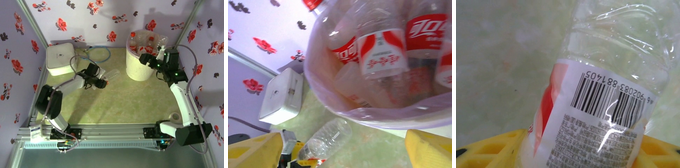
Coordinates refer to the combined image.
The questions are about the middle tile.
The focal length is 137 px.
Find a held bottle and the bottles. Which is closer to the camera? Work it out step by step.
Held bottle: pixel (327, 138), depth ≈ 34.8 cm
Bottles: pixel (382, 52), depth ≈ 16.0 cm
Comparison: 16.0 < 34.8
Closer: bottles
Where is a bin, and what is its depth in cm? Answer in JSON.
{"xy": [375, 117], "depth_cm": 10.6}
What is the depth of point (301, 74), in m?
0.846
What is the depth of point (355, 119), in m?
0.116
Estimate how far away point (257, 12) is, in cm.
51.5
